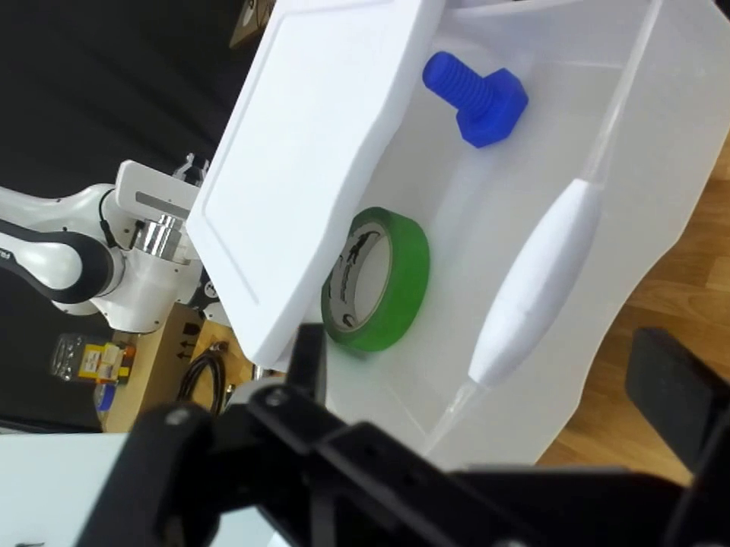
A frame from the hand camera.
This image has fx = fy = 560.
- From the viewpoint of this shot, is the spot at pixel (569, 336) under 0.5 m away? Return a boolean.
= True
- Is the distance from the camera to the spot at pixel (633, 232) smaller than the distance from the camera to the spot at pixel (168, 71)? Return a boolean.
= True
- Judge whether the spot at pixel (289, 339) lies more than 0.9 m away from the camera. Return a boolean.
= False
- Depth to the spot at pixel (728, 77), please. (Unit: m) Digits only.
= 0.25
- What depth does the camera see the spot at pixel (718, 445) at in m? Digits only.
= 0.09
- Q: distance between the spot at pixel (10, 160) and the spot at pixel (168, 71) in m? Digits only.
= 0.62
